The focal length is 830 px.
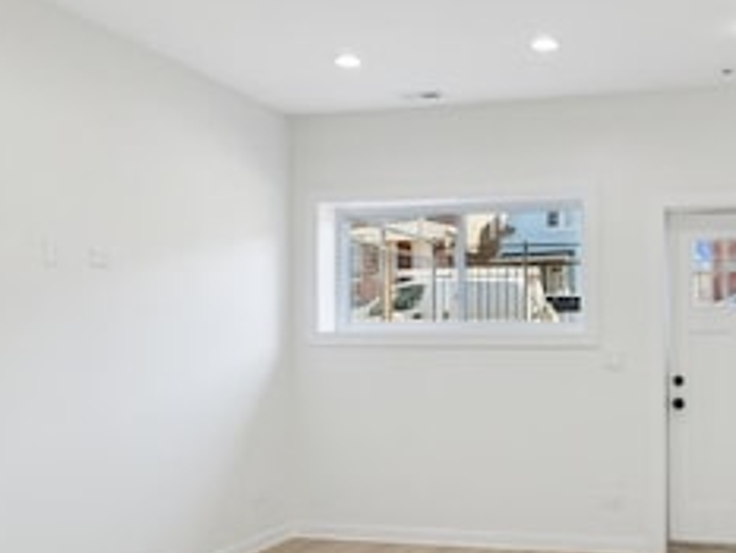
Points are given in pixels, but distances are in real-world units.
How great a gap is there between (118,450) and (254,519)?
4.09ft

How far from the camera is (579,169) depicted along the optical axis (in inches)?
192

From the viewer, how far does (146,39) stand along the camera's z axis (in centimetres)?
440

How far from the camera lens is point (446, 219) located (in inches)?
215

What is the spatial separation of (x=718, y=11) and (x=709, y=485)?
2.70 meters

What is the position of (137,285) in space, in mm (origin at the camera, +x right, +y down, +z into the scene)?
(-1060, 70, 4375)

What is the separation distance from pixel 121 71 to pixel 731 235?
11.1ft

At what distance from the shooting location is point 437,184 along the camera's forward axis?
525cm

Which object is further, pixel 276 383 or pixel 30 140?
pixel 276 383

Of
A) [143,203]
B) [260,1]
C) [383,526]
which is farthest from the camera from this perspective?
[383,526]

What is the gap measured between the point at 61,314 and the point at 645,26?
2.90 m

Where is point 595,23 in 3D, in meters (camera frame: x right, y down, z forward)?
(1.06, -1.14, 3.73)

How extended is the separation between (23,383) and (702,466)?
3536 millimetres

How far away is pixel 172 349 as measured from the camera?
456cm

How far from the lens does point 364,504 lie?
531 cm

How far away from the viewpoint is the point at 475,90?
4.87m

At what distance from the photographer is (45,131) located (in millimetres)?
3946

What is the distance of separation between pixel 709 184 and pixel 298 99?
8.24ft

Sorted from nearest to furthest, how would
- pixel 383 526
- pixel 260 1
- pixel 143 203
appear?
pixel 260 1
pixel 143 203
pixel 383 526

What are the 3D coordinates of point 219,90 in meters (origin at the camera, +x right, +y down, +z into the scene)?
(-0.76, -1.03, 5.06)

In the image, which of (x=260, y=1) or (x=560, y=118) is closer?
(x=260, y=1)

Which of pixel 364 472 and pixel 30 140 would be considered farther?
pixel 364 472

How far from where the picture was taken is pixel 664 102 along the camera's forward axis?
471 centimetres
